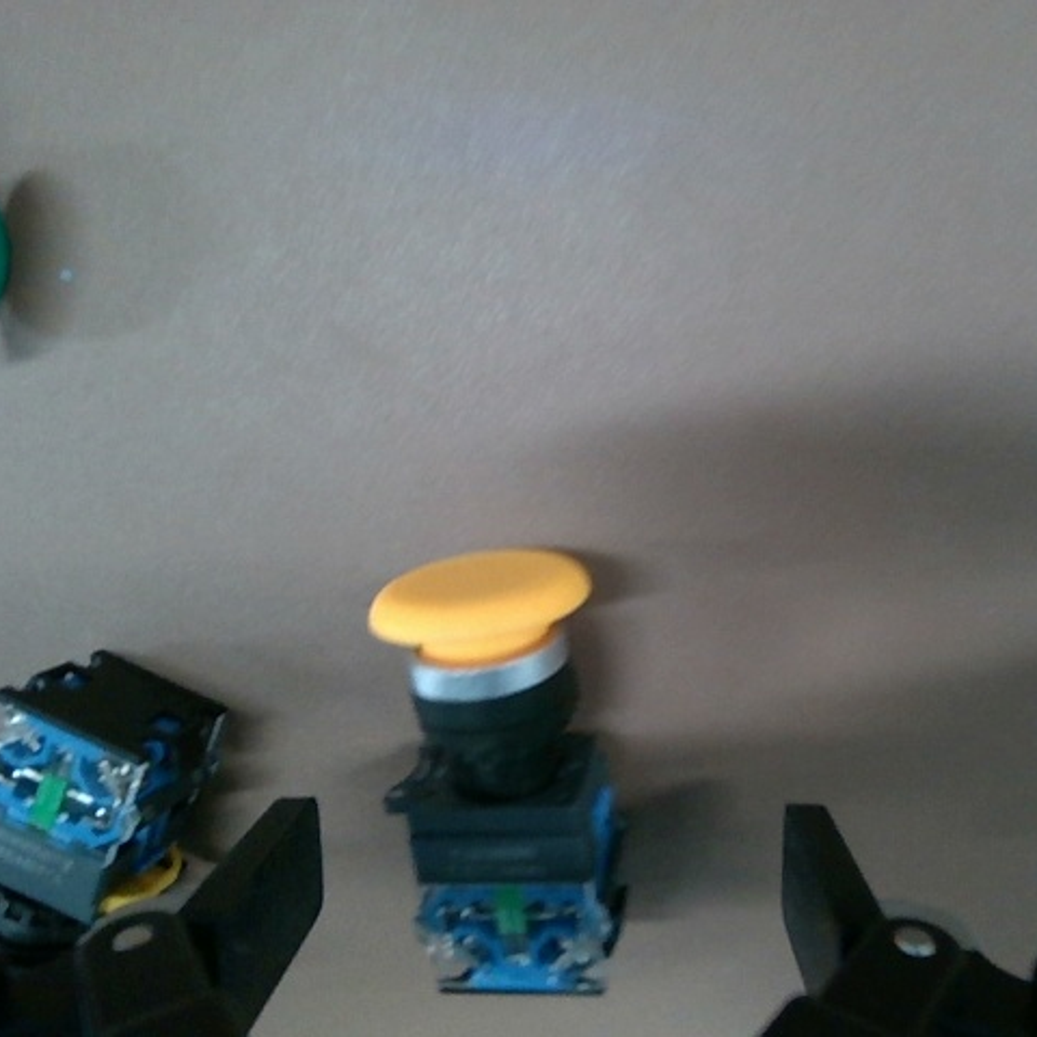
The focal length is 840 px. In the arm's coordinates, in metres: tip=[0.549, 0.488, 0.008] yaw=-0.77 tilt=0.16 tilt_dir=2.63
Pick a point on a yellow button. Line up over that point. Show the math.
Yellow button: at (487, 746)
Going straight down, the gripper lands at: (559, 826)
Gap right in the picture ~ -0.008 m
Gap up in the picture ~ 0.024 m
Picture right, in the arm's axes = (cos(yaw), sin(yaw)) = (cos(-0.77), sin(-0.77)) = (0.718, -0.696)
Picture up, in the arm's axes = (-sin(yaw), cos(yaw)) = (0.696, 0.718)
Move = gap right * picture right + gap up * picture up = -0.008 * (0.718, -0.696) + 0.024 * (0.696, 0.718) = (0.011, 0.023) m
New position = tip + move = (0.549, 0.488) + (0.011, 0.023) = (0.560, 0.511) m
Distance to move = sqrt(0.011**2 + 0.023**2) = 0.025 m
Lined up to begin with (within 0.02 m)? 0.025 >= 0.02, so no
